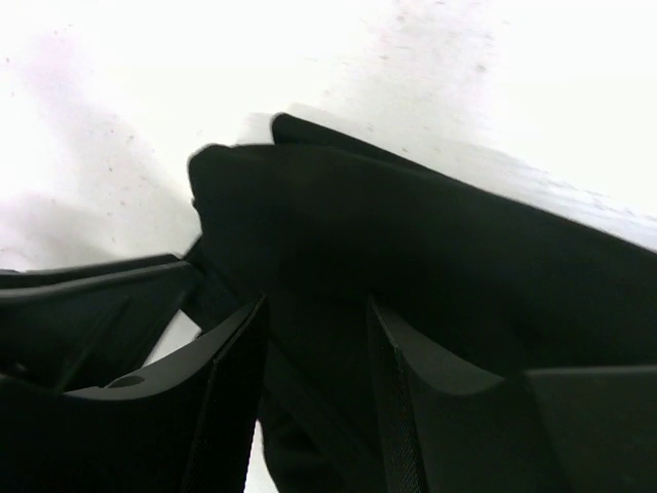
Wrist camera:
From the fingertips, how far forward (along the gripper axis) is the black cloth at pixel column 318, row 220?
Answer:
0.041 metres from the fingertips.
